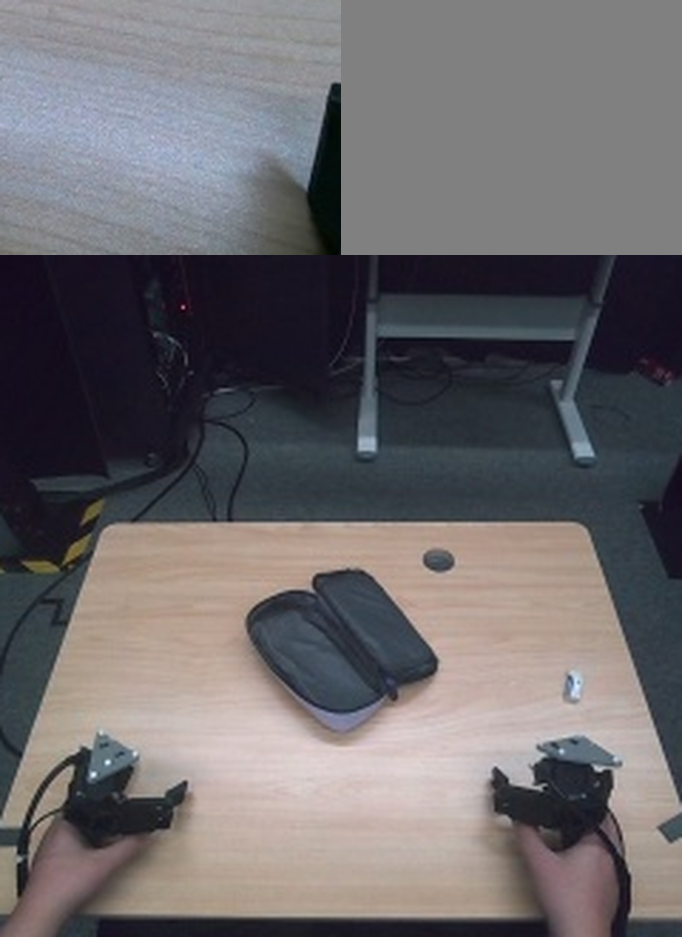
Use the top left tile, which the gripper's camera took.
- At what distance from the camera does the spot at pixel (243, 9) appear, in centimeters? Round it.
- 13 centimeters
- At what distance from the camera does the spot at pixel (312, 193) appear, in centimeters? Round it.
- 11 centimeters
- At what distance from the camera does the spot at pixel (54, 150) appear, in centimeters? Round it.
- 10 centimeters
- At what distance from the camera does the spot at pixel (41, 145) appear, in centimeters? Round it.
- 10 centimeters
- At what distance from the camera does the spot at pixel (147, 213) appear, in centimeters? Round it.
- 10 centimeters
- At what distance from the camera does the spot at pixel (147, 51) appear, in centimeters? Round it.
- 12 centimeters
